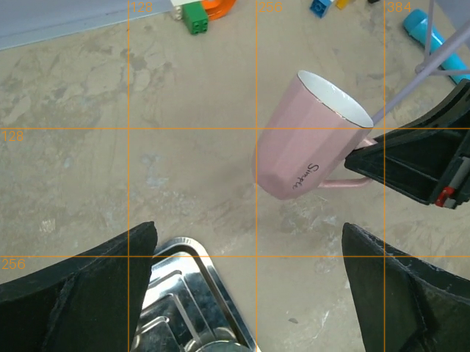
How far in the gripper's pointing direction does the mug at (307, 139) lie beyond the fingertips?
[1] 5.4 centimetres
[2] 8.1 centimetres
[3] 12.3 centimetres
3
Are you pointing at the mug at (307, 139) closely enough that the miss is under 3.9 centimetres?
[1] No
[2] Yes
1
